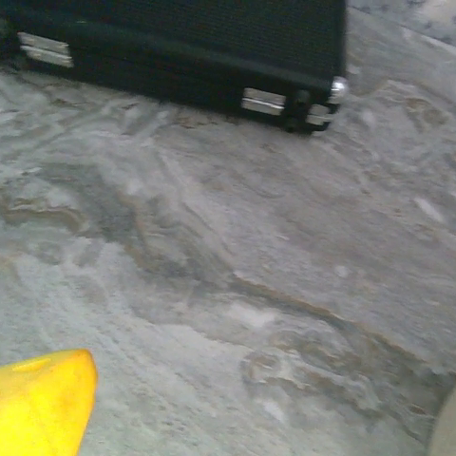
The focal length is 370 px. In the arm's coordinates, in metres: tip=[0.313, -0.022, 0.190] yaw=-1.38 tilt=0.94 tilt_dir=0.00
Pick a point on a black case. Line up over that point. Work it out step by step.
Black case: at (263, 61)
Spot straight below the gripper: (215, 398)
Error right in the picture ≈ 0.012 m
Error up in the picture ≈ 0.236 m
Picture right, in the arm's axes = (cos(yaw), sin(yaw)) = (cos(-1.38), sin(-1.38)) = (0.190, -0.982)
Picture up, in the arm's axes = (-sin(yaw), cos(yaw)) = (0.982, 0.190)
Move = error right × picture right + error up × picture up = 0.012 × (0.190, -0.982) + 0.236 × (0.982, 0.190) = (0.234, 0.033) m
New position = tip + move = (0.313, -0.022) + (0.234, 0.033) = (0.547, 0.011) m
Distance to move = √(0.234² + 0.033²) = 0.236 m
Lined up to begin with (within 0.02 m)? 0.236 ≥ 0.02, so no
